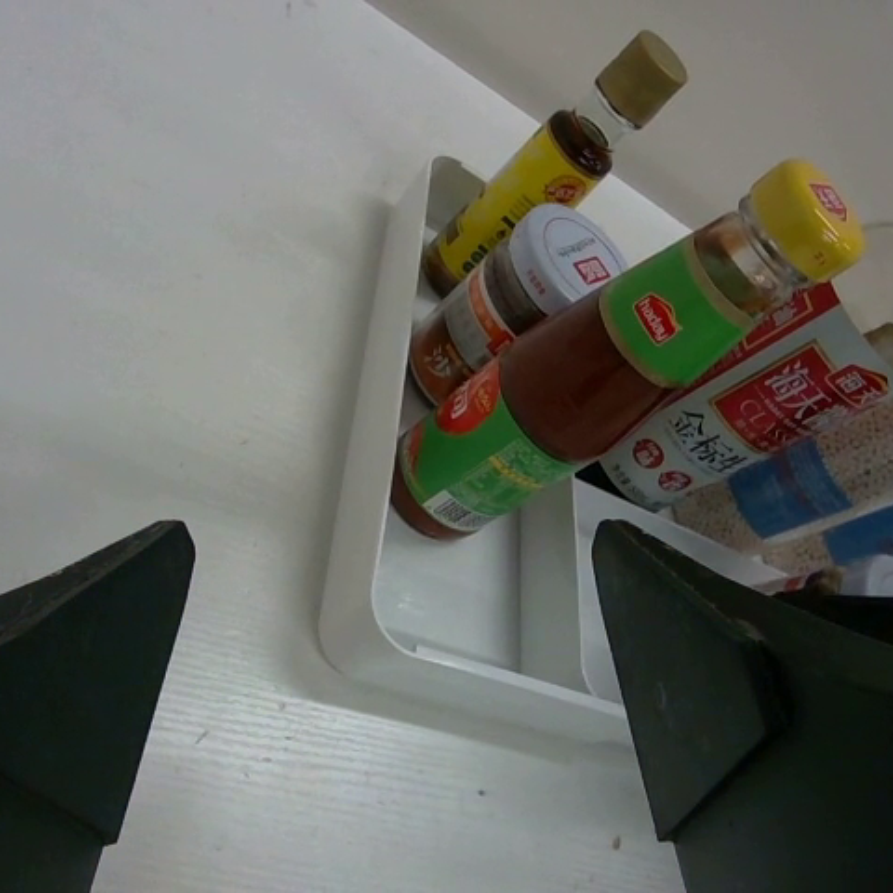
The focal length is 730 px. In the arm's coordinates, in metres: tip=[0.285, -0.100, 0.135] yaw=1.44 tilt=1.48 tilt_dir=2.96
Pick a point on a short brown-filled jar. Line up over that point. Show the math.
Short brown-filled jar: pixel (549, 261)
Where the gripper would land: (189, 683)
Offset right in the image ≈ 0.083 m
Offset up in the image ≈ 0.153 m
Image right, in the arm's axes = (cos(yaw), sin(yaw)) = (cos(1.44), sin(1.44)) = (0.130, 0.991)
Image up, in the arm's axes = (-sin(yaw), cos(yaw)) = (-0.991, 0.130)
Move = offset right × image right + offset up × image up = 0.083 × (0.130, 0.991) + 0.153 × (-0.991, 0.130) = (-0.141, 0.102) m
Target = tip + move = (0.285, -0.100) + (-0.141, 0.102) = (0.144, 0.002) m
Distance to move = √((-0.141)² + 0.102²) = 0.174 m
Lined up before the move (within 0.02 m)? 0.174 ≥ 0.02, so no
